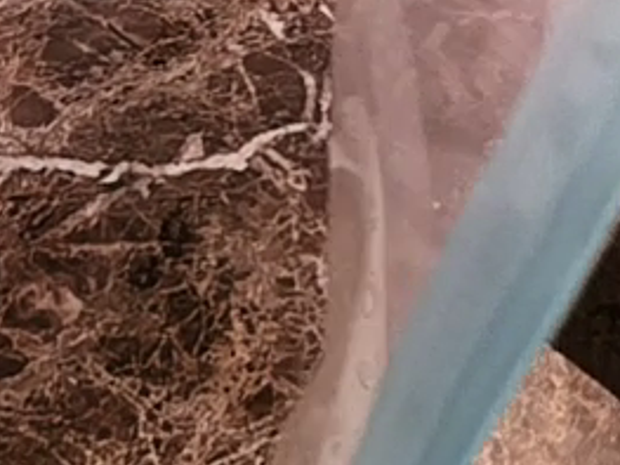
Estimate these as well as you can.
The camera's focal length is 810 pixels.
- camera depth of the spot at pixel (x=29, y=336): 9 inches
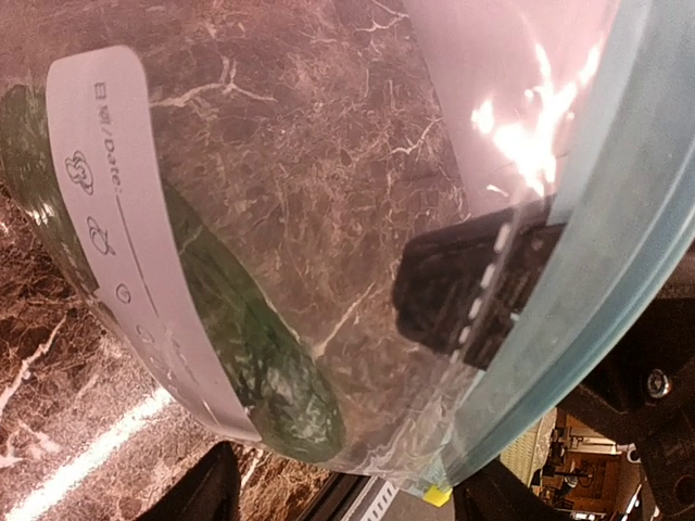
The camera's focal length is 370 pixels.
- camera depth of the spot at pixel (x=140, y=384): 7 inches
